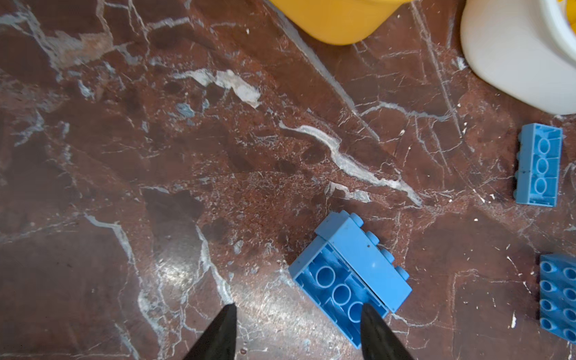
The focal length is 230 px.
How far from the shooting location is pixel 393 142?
17.7 centimetres

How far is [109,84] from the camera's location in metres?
0.146

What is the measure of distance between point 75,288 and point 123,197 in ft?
0.186

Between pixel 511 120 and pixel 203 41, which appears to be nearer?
pixel 203 41

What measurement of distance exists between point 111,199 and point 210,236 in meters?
0.062

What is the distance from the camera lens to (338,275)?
154 millimetres

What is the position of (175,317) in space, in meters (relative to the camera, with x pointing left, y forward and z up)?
(0.073, 0.150, -0.084)

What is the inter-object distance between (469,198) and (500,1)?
0.430 feet

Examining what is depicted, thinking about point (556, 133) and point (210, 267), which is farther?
point (556, 133)

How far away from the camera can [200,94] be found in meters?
0.154

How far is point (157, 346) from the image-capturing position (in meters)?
0.148

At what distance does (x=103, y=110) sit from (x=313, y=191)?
140mm

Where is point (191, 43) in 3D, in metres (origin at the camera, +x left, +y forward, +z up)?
(0.062, 0.154, 0.082)

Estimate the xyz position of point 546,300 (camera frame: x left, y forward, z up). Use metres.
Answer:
(-0.231, 0.192, -0.101)

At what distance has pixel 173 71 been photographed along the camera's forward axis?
152mm

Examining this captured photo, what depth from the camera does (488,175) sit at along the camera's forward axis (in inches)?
7.56

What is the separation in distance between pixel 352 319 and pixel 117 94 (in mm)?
199

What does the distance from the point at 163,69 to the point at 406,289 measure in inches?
8.01

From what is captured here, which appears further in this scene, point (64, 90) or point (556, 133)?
point (556, 133)

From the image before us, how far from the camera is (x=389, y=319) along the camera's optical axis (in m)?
0.175

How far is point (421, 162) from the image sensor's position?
0.181 meters
